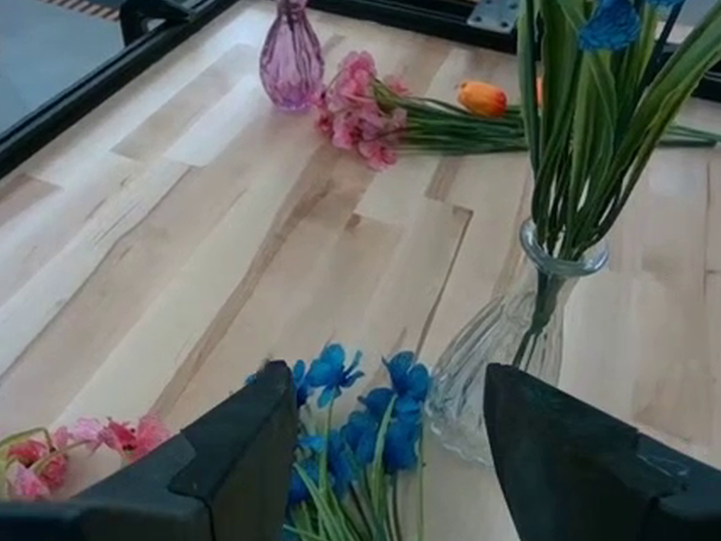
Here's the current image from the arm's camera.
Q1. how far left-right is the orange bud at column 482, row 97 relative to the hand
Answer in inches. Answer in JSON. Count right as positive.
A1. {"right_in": 4.5}

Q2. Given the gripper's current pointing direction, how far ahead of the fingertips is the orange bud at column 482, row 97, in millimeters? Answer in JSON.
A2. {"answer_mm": 431}

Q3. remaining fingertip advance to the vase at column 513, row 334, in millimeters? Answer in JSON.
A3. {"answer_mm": 140}

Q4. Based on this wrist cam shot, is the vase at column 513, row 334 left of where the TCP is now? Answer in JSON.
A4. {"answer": false}

